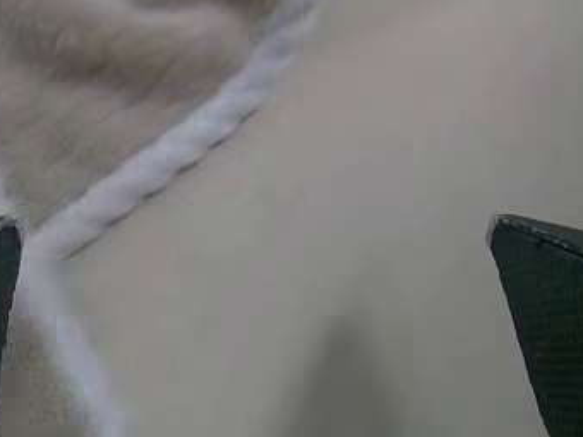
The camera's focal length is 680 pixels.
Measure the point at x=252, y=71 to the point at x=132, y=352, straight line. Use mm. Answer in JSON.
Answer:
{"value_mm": 67}
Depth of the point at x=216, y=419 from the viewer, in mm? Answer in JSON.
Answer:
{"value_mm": 124}
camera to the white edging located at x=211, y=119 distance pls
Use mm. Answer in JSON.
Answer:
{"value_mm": 148}
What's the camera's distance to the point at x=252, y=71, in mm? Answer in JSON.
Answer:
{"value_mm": 153}
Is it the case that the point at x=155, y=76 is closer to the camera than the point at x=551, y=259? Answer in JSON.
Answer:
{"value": false}
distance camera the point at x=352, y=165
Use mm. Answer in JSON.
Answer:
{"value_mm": 144}
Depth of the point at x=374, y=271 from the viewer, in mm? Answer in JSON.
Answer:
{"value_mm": 134}
